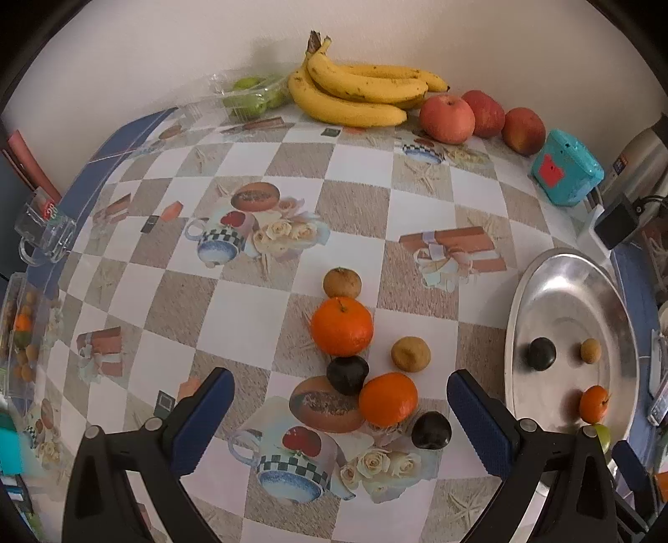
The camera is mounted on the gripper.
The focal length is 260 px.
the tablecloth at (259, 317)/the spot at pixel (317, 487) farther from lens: The tablecloth at (259, 317)
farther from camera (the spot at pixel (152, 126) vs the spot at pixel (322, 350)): The spot at pixel (152, 126)
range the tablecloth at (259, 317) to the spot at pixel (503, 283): 21.1 centimeters
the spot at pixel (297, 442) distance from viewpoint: 15.5 centimeters
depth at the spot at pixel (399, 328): 18.5 centimeters
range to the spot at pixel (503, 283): 19.7 centimeters
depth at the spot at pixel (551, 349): 15.1 centimeters
